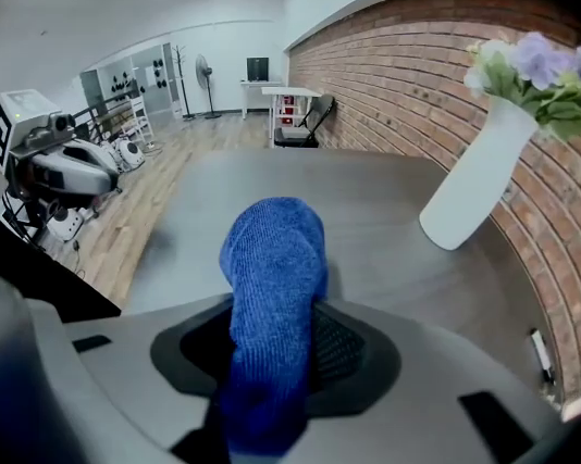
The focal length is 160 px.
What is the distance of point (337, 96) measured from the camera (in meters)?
1.09

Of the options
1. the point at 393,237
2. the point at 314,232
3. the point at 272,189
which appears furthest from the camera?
the point at 272,189

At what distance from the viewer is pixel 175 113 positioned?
322.8 centimetres

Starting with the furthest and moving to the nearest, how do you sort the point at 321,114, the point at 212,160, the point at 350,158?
the point at 321,114
the point at 350,158
the point at 212,160

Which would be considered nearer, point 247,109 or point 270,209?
point 270,209

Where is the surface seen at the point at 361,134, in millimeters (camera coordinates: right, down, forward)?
(472, -618, 918)

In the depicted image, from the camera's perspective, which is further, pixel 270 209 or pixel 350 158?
pixel 350 158

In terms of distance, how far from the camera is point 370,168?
1.205 feet

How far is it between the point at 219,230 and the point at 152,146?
3.46 meters

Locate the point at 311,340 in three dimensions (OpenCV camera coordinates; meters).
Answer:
(0.012, 0.059, 0.082)

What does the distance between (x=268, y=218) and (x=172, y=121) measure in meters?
5.35

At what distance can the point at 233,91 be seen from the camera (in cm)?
298.8

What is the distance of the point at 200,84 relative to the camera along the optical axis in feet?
8.71

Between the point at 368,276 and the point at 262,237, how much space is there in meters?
0.16

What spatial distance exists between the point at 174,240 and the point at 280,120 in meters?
3.25

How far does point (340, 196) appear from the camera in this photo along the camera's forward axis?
288 mm

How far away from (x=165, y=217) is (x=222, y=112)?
461.6cm

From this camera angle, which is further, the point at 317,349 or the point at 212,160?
the point at 212,160

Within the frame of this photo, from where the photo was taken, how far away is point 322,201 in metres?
0.27

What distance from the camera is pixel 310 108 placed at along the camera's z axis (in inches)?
56.14

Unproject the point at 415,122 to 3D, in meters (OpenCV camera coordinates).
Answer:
(0.540, -0.445, 0.523)

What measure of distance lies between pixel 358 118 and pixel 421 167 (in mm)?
737

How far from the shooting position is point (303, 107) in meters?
1.67
